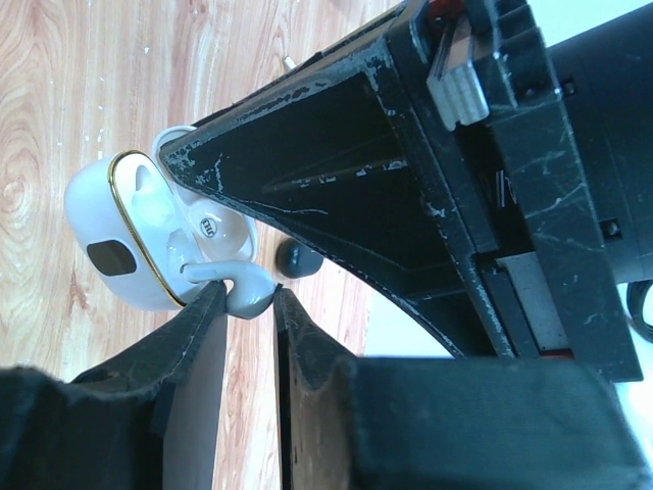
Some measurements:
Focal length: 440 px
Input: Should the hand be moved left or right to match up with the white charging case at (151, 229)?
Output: left
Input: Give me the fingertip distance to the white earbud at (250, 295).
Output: 0.010 m
